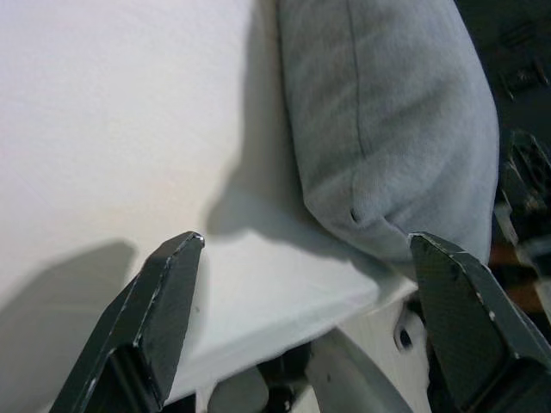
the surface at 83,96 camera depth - 129mm
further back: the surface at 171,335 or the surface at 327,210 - the surface at 327,210
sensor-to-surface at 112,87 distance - 140mm
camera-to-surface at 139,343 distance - 67mm
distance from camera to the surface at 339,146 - 178mm
